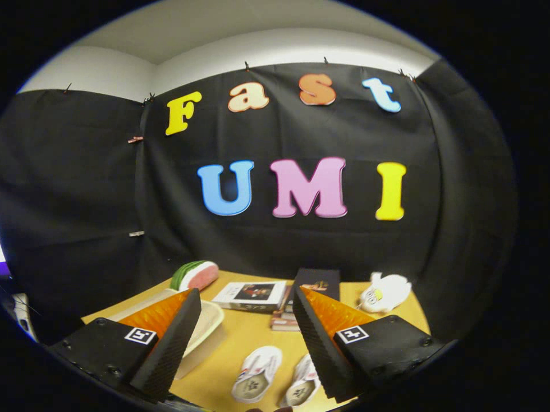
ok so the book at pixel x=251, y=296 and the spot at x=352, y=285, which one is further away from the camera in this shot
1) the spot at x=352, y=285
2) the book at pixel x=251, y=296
1) the spot at x=352, y=285
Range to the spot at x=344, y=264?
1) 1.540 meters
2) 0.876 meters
2) 0.876 meters
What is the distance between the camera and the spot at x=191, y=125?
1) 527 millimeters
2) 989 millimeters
2) 989 millimeters
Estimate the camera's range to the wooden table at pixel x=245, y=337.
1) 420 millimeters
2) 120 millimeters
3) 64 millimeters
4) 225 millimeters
1) 420 millimeters
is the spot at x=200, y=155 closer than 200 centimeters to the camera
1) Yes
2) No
1) Yes
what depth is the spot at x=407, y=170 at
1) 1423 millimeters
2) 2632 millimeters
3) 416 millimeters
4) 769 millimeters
4) 769 millimeters
